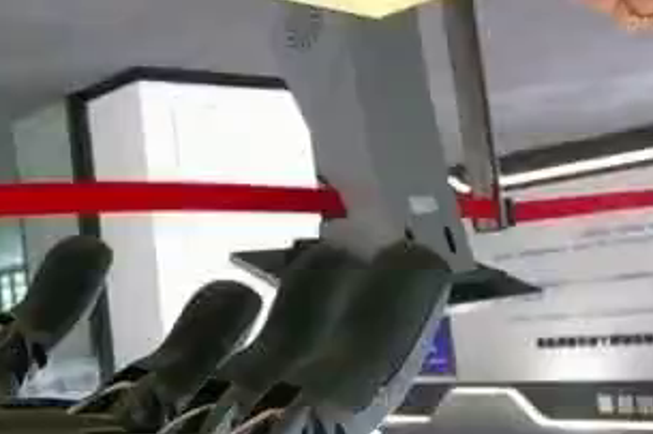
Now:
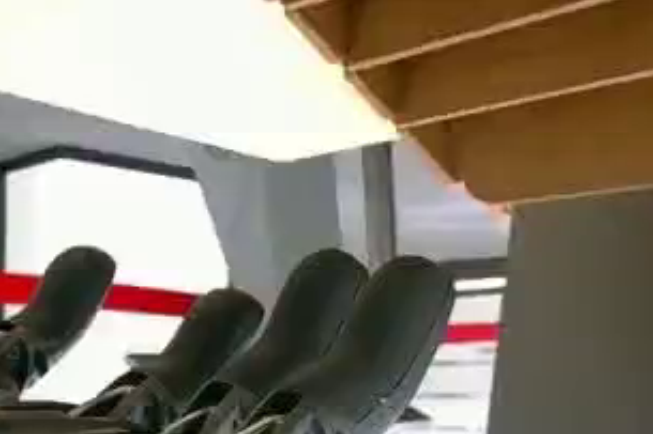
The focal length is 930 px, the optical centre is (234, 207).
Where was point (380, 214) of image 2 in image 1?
[472, 107]
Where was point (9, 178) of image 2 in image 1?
[91, 106]
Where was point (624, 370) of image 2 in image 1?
out of view
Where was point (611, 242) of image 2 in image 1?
out of view
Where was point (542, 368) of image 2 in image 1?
out of view
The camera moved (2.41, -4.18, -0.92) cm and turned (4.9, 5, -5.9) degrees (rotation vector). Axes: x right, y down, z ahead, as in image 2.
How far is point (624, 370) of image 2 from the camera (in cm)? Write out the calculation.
Same point in image 1: out of view, so can't triangulate
Estimated depth ≈ 28.1 cm
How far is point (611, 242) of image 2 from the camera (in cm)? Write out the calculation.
Same point in image 1: out of view, so can't triangulate
Estimated depth ≈ 30.3 cm
